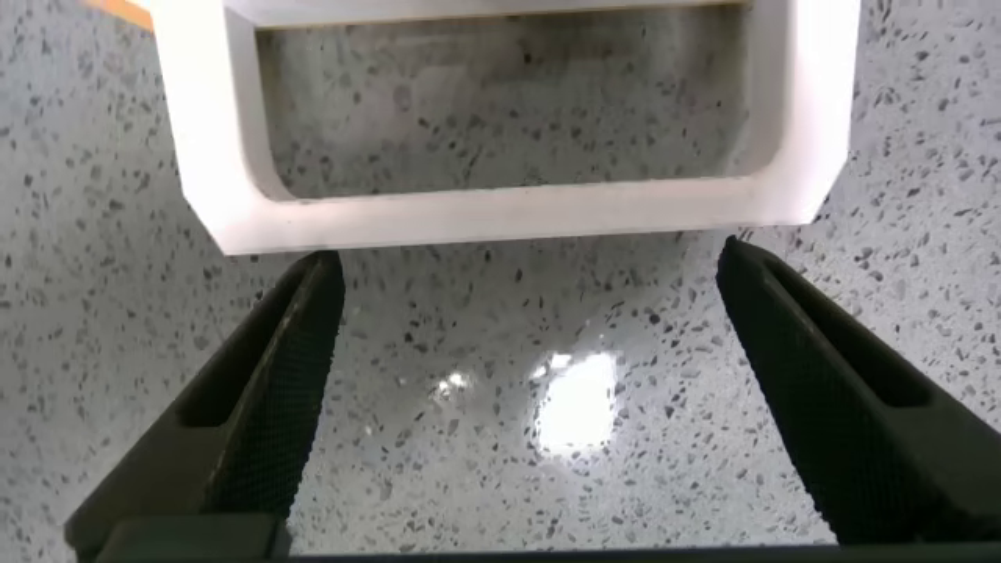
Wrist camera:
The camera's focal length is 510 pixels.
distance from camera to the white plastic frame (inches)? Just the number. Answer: 4.2
